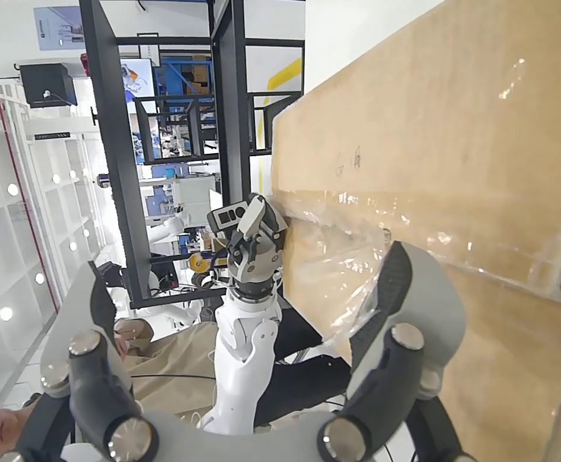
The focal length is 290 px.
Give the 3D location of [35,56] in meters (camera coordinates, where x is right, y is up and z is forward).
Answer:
(-2.261, 1.618, 2.338)

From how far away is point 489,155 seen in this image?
0.119 m

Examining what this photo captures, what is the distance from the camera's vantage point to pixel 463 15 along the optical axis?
121 mm

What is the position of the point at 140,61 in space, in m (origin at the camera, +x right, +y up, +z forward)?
(-1.283, 1.555, 2.481)

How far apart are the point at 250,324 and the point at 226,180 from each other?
2.146ft

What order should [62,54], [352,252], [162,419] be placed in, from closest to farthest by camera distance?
1. [162,419]
2. [352,252]
3. [62,54]

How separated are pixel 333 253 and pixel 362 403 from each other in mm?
192

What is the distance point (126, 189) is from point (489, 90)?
2.409ft

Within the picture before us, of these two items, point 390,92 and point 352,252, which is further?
point 352,252

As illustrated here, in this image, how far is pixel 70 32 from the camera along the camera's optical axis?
94.29 inches

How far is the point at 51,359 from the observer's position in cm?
7.3

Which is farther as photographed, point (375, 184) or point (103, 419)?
point (375, 184)

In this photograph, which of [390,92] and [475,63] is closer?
[475,63]

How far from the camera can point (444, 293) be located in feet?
0.288

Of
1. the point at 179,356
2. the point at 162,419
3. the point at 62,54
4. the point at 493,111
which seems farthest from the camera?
the point at 62,54

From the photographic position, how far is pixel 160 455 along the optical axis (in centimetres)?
5.3

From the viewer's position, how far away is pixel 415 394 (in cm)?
7.1

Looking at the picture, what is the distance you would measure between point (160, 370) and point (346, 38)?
0.857 metres

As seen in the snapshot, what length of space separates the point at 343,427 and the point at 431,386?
0.112 ft

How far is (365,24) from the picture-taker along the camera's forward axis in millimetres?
422

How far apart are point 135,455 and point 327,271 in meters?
0.227

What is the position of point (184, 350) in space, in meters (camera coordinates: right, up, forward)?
(-0.264, -0.332, 0.777)

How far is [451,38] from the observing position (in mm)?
127
